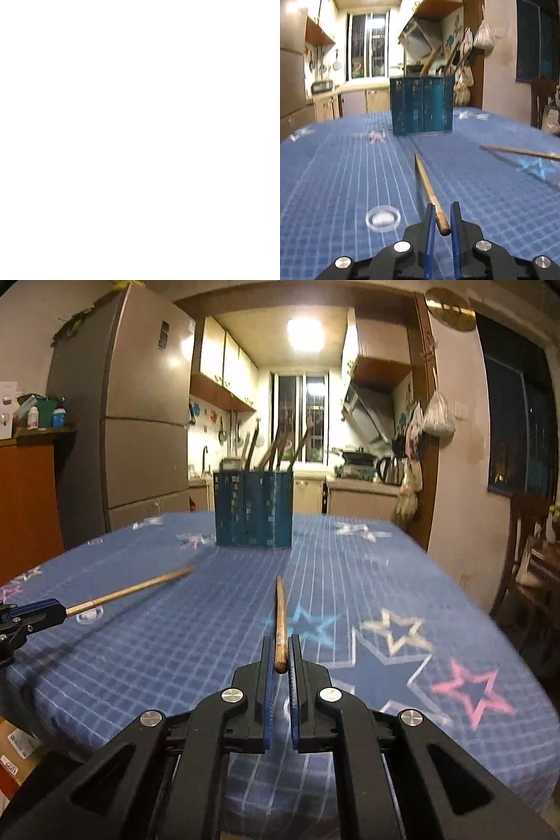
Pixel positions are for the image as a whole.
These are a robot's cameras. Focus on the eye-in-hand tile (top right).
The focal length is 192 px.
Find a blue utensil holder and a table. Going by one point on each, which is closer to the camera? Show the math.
Blue utensil holder: pixel (422, 106), depth ≈ 41.5 cm
Table: pixel (323, 175), depth ≈ 25.7 cm
Depths: 25.7 < 41.5
Answer: table
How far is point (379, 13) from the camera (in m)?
2.56
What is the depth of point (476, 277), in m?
0.06
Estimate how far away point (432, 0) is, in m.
1.29
